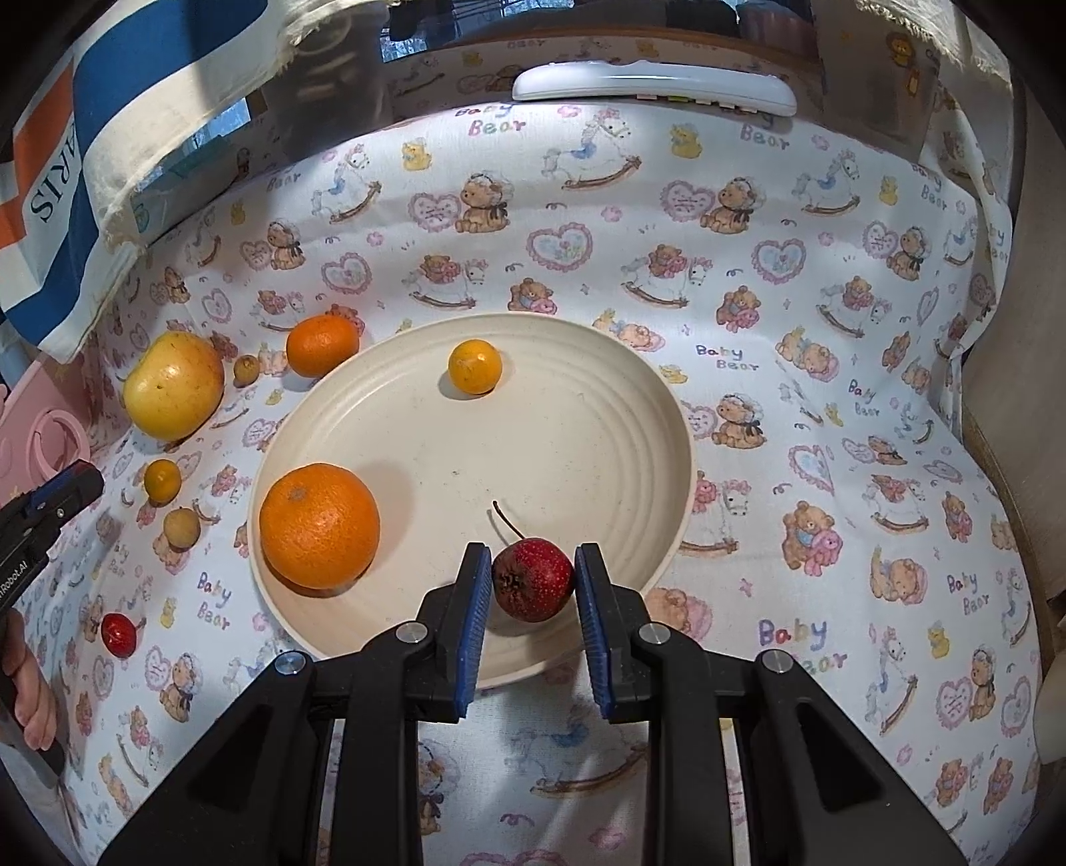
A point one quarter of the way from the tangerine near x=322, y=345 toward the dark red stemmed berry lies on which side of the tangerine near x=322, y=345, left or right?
right
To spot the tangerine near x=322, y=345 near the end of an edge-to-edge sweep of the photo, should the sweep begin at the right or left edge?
right
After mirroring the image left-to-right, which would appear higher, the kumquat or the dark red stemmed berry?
the kumquat
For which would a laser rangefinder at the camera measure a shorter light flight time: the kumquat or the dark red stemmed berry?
the dark red stemmed berry
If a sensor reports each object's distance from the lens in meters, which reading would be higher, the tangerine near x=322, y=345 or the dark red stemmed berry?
the tangerine
